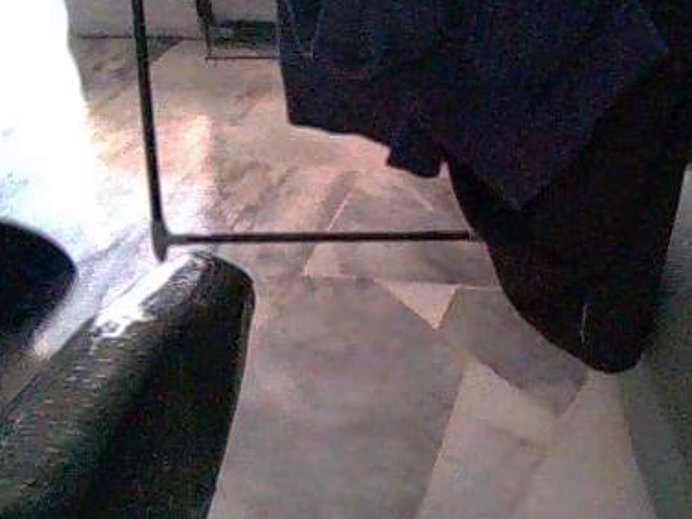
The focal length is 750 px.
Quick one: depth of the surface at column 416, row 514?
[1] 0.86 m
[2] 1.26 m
1
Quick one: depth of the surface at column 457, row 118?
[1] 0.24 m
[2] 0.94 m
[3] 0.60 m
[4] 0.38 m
3
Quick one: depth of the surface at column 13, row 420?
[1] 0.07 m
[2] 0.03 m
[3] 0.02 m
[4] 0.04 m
1
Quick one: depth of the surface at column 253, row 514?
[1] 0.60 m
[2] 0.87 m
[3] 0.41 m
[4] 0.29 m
2
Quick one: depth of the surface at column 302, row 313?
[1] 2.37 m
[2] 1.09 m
2
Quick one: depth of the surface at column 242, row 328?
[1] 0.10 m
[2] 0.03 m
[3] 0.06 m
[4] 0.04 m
1
